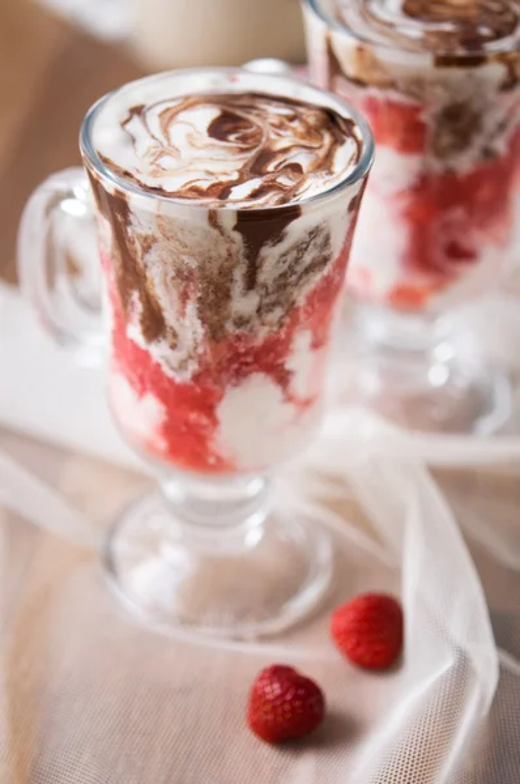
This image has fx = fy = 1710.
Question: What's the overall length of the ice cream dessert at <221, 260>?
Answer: Somewhere around 3.9 inches.

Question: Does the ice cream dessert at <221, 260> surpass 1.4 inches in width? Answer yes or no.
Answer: yes

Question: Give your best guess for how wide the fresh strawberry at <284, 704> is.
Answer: Probably around 0.8 inches.

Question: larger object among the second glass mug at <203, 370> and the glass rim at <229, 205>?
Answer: That would be the second glass mug.

